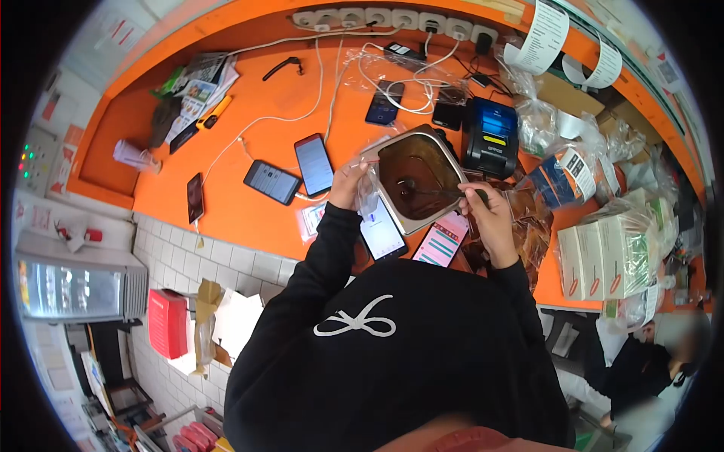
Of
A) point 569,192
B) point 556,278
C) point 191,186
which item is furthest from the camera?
point 191,186

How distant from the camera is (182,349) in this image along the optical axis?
643 millimetres

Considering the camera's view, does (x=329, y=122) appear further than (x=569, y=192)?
Yes

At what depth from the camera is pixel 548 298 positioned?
0.42 meters

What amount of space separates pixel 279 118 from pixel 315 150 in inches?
6.89

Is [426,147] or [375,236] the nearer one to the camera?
[426,147]

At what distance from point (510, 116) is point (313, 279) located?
536mm

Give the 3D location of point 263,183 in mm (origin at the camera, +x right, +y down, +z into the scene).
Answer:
(-254, -133, 522)

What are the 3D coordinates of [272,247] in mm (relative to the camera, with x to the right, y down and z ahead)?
(-214, 21, 499)

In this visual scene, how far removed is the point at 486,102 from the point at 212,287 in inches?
47.70

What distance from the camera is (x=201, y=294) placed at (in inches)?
31.44

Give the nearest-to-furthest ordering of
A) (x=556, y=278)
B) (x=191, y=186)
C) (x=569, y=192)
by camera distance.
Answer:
(x=569, y=192) < (x=556, y=278) < (x=191, y=186)

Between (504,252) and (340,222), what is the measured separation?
268 millimetres

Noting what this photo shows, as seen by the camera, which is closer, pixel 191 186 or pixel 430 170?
pixel 430 170

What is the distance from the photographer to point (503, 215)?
0.982ft

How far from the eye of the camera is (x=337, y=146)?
0.53 metres

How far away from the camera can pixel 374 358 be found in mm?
198

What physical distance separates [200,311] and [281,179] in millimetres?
711

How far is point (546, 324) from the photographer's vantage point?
1004 mm

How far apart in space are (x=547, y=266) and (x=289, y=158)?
2.241ft

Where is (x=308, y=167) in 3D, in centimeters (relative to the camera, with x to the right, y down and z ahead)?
(-13.5, -16.4, 51.3)

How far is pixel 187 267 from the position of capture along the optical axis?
4.469ft

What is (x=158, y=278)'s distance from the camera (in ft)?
4.45
